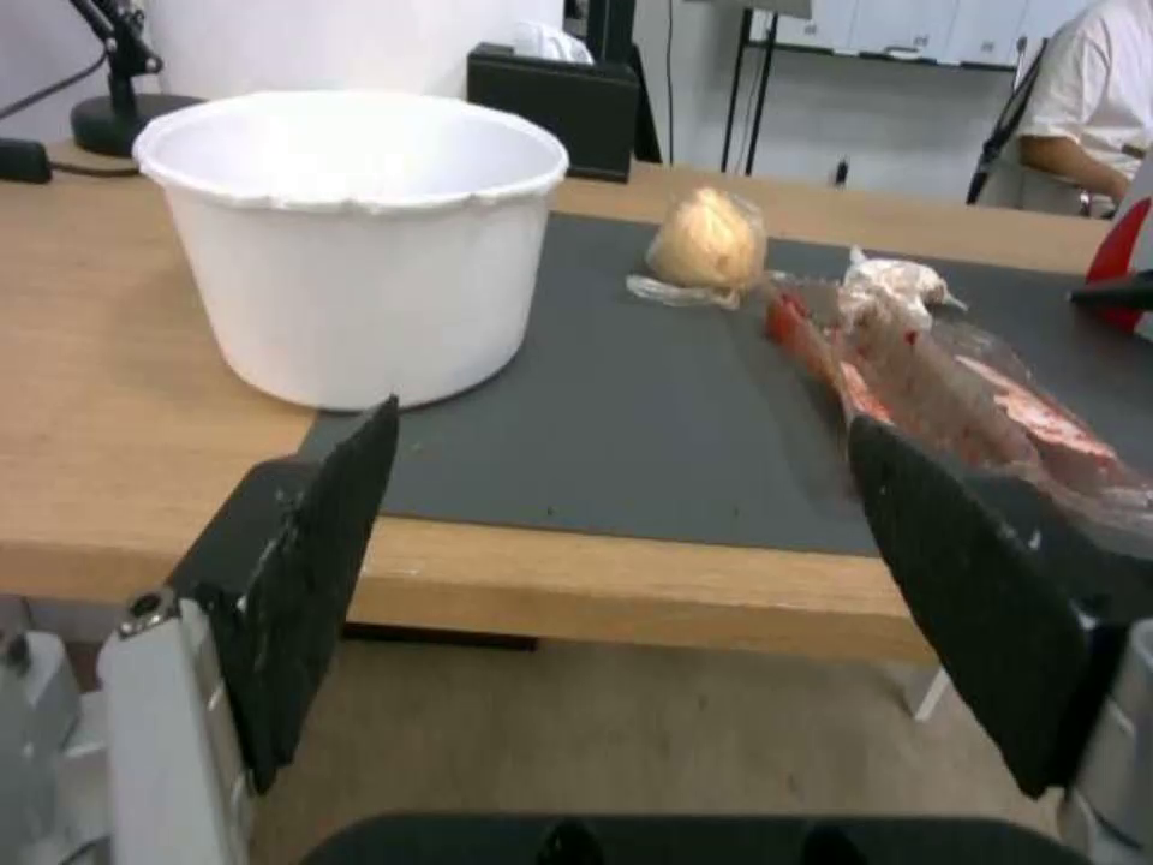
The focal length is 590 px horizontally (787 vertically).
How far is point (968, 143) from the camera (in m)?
2.981
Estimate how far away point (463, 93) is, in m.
0.781
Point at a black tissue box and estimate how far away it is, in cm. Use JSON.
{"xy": [586, 103], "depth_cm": 67.6}
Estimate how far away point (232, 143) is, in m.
0.366
